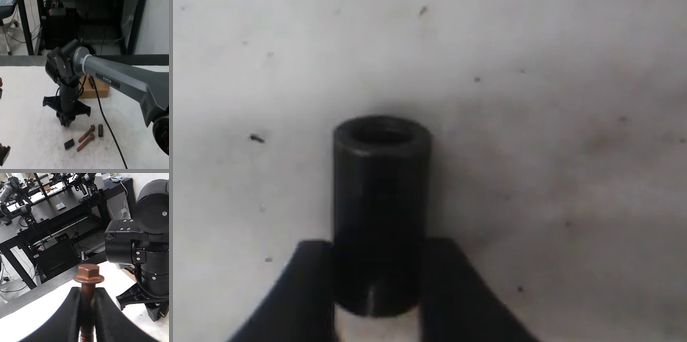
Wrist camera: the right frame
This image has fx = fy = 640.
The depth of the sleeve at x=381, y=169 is 107 millimetres.
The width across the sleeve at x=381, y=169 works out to 17 millimetres.
